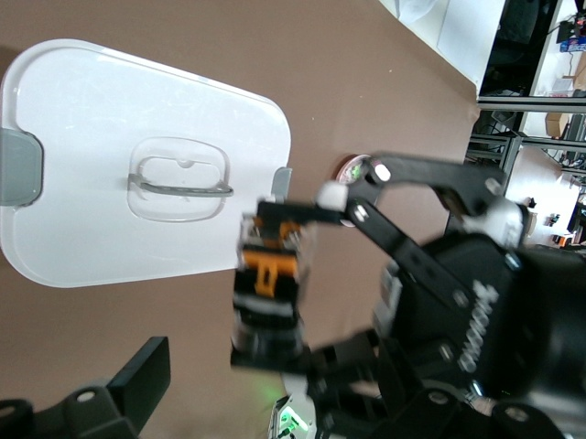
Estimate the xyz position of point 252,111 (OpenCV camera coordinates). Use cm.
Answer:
(-5.6, -14.3, 45.2)

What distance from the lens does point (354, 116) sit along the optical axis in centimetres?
83.9

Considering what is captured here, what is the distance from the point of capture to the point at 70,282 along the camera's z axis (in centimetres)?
35.5

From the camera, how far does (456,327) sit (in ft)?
0.530

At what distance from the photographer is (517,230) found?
0.542 feet

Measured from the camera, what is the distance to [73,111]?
31.9 cm

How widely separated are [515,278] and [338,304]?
866 mm

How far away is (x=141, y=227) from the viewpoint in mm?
392

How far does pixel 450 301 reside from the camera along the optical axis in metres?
0.161

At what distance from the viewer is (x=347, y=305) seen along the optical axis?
1041mm

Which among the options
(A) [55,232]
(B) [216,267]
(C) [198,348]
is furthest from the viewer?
(C) [198,348]

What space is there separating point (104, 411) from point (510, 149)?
2170 millimetres

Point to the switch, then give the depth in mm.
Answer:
[267, 286], 167 mm

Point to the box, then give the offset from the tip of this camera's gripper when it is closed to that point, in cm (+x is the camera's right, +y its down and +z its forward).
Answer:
(111, 230), offset (-18.3, -5.5, 20.6)

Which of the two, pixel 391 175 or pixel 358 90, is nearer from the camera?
pixel 391 175

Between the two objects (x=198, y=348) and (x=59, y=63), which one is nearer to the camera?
(x=59, y=63)

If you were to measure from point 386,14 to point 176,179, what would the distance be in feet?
2.305

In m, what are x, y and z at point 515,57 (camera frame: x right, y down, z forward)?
(1.296, -0.980, 2.072)

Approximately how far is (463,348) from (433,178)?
0.262 feet
